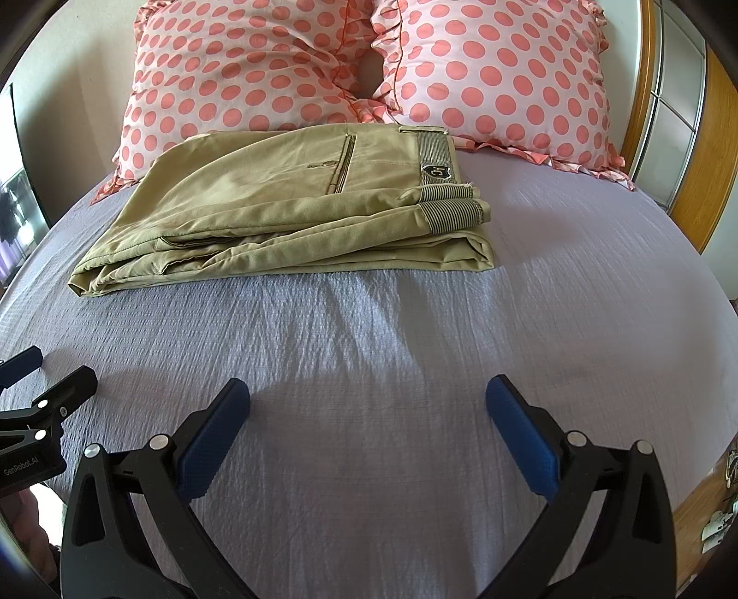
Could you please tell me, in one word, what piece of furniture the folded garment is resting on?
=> Bed
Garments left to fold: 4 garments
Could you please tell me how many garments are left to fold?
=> 4 garments
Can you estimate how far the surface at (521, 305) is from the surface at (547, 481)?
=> ~4.3 inches
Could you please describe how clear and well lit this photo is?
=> The photo is reasonably clear and lit well enough to see the main items easily.
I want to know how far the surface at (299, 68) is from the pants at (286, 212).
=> Straight line: 13.8 inches.
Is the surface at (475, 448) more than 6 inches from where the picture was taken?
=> No
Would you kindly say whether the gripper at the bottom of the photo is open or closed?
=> The gripper is open, with its two fingers spread wide apart.
